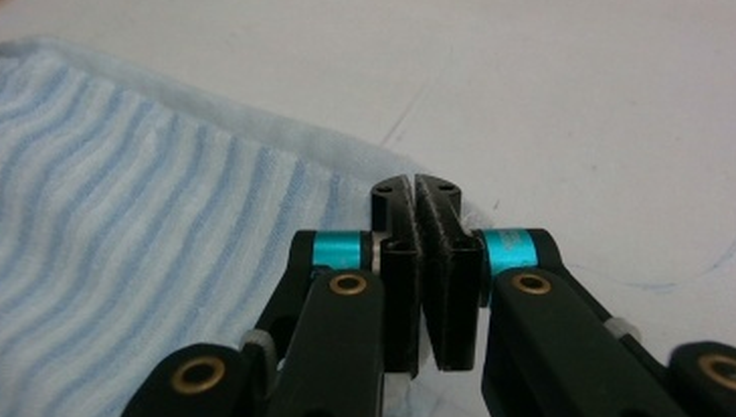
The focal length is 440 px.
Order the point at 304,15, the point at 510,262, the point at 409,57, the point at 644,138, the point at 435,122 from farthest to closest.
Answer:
1. the point at 304,15
2. the point at 409,57
3. the point at 435,122
4. the point at 644,138
5. the point at 510,262

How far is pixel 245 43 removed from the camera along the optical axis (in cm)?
27.8

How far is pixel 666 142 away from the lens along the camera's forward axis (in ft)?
0.547

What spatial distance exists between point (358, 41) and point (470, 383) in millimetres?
191

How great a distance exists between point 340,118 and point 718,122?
0.512 feet

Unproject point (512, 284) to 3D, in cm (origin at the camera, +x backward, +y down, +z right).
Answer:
(-7.0, 1.2, 2.3)

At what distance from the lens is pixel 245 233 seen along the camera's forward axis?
17.8 centimetres

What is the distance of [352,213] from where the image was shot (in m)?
0.174

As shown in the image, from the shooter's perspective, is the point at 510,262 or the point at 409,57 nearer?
the point at 510,262

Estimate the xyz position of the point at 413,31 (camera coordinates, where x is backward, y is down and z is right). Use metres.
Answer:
(-0.242, -0.099, 0.025)

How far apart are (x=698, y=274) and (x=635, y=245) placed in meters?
0.019

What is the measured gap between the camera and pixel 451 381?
138 mm

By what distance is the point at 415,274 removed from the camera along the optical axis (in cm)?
7.9

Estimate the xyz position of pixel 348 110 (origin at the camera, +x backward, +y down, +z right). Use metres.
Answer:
(-0.219, -0.049, -0.010)

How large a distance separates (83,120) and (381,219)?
22.0 cm

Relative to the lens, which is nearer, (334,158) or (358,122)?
(334,158)

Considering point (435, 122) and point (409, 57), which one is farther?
point (409, 57)

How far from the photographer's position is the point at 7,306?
7.36 inches

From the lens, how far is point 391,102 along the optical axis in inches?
8.44

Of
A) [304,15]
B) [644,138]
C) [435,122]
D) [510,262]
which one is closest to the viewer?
[510,262]

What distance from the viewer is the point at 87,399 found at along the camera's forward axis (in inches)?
5.79

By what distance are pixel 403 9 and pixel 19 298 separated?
242 millimetres

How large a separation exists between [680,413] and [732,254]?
0.124 m
